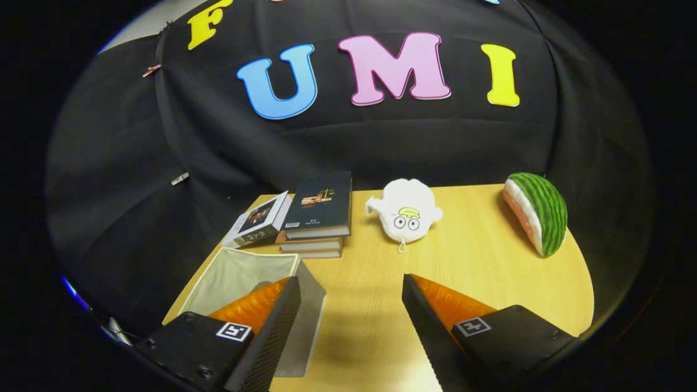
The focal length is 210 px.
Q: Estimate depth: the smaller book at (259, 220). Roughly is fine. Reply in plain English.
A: It's 59 centimetres away.
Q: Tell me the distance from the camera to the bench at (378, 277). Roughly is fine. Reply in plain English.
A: It's roughly 45 centimetres from the lens.
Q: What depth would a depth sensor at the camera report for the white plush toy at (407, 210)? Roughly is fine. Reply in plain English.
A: It's 50 centimetres away.
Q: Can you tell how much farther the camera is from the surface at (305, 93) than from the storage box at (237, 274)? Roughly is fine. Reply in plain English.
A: Around 29 centimetres, I think.
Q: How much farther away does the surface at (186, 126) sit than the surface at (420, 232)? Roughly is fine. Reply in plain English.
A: Estimated 30 centimetres.
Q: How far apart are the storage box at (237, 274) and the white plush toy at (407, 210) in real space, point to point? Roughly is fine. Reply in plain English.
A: Estimated: 43 centimetres.
